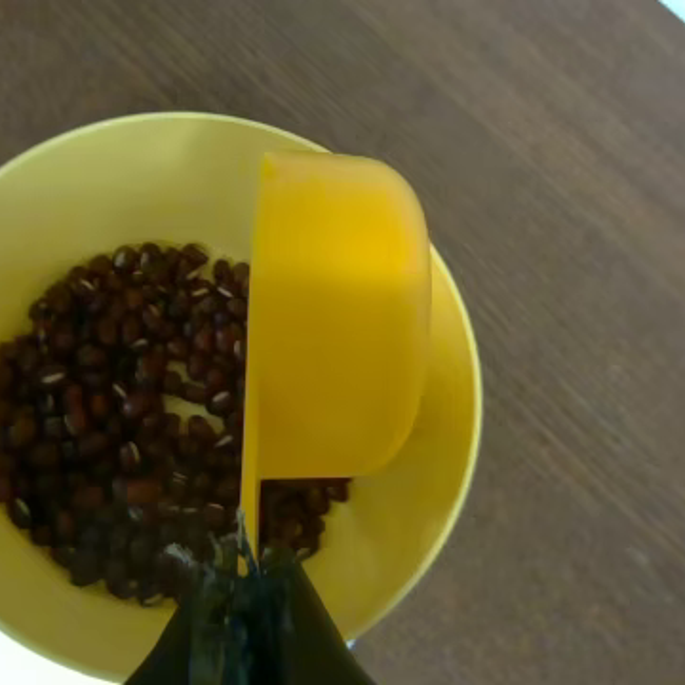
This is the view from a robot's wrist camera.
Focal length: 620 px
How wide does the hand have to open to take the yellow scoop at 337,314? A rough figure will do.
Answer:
32mm
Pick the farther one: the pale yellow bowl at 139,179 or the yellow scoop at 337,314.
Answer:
the pale yellow bowl
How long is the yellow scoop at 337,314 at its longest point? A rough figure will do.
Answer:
62mm
